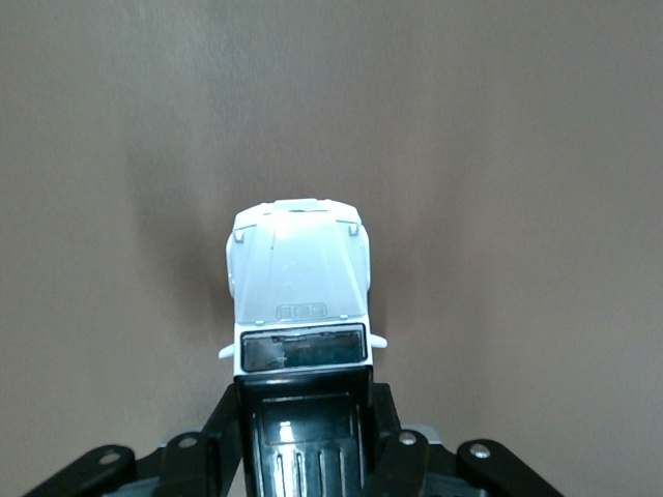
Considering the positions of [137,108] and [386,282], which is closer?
[137,108]

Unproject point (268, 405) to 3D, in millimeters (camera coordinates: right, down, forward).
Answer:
(-20, 47, 124)

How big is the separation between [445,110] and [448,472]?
0.129 m

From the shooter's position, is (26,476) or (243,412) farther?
(26,476)

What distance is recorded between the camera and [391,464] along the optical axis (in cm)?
9.9

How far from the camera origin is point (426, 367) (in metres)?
0.177

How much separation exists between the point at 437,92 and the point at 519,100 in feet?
0.116

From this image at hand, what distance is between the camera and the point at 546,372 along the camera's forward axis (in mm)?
185

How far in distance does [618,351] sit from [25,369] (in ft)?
0.842

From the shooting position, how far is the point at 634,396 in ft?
0.635

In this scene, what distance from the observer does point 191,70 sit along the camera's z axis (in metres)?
0.145

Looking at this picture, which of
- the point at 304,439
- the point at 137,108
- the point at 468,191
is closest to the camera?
the point at 304,439

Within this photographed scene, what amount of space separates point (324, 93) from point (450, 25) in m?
0.056

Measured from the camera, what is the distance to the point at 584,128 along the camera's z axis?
0.555ft

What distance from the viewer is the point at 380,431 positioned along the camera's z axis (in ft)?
0.402

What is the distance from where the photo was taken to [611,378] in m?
0.190

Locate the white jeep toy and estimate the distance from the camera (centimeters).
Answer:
(298,291), 13.1 centimeters

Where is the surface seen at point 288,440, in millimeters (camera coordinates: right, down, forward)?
(-14, 58, 124)
